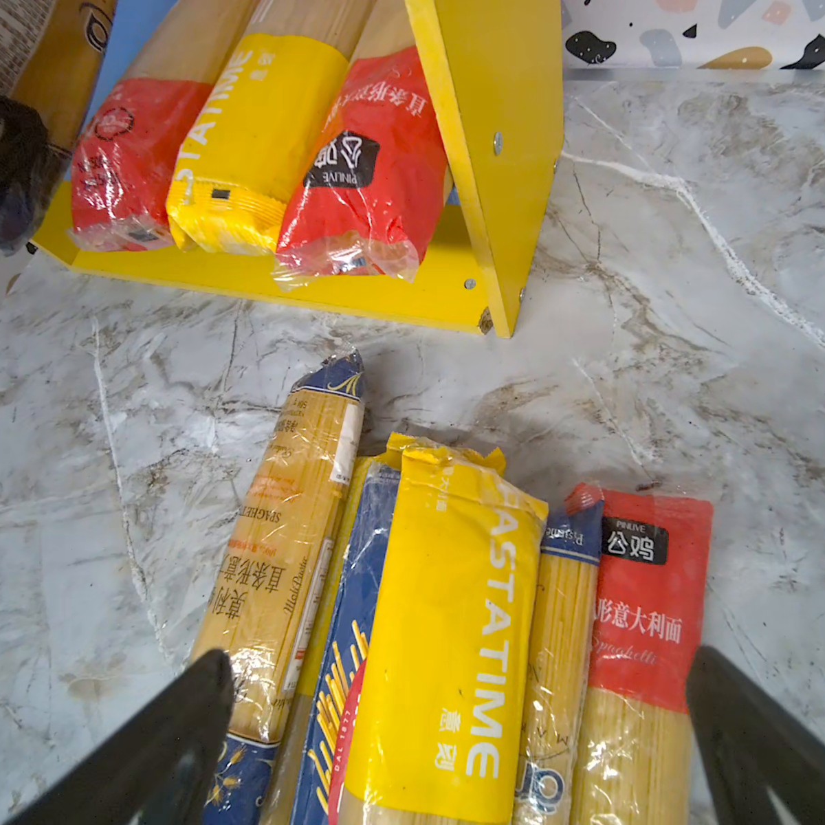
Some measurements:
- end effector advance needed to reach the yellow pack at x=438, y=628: 9.5 centimeters
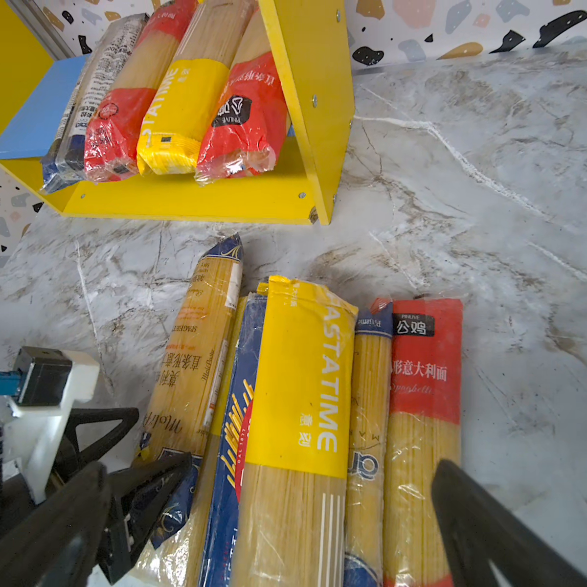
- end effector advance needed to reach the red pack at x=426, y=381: 15.4 centimeters
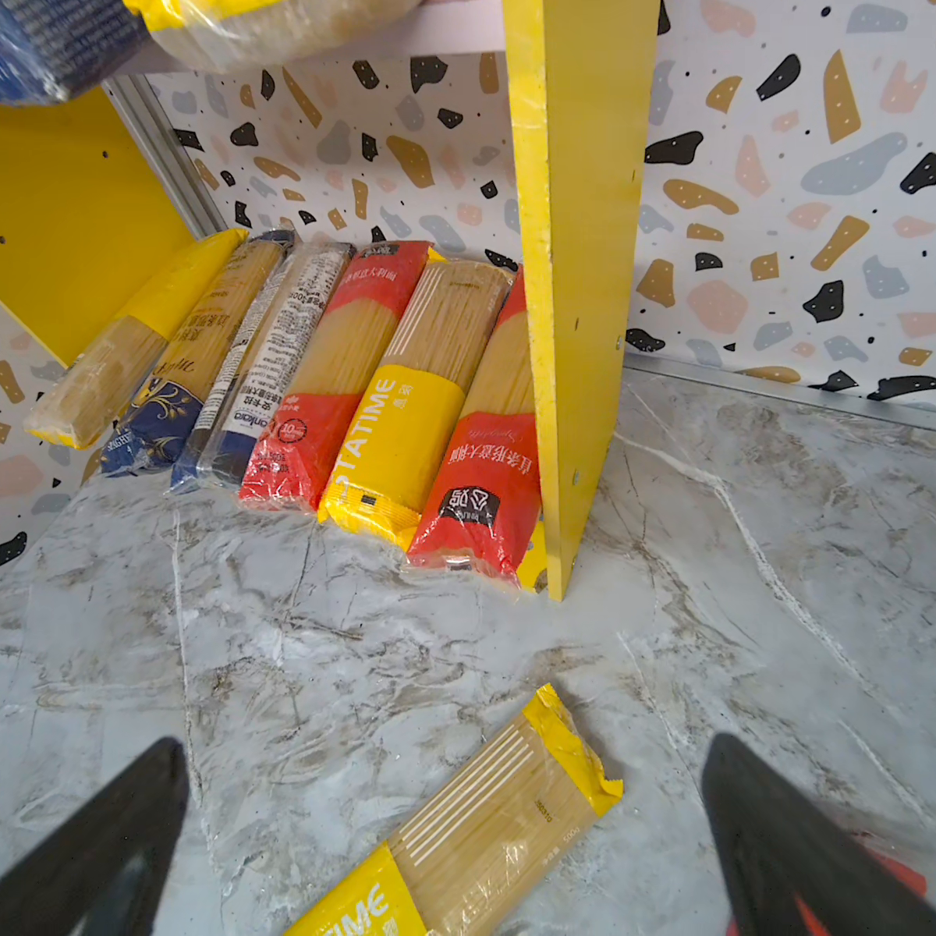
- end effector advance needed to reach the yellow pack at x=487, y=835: 15.4 centimeters
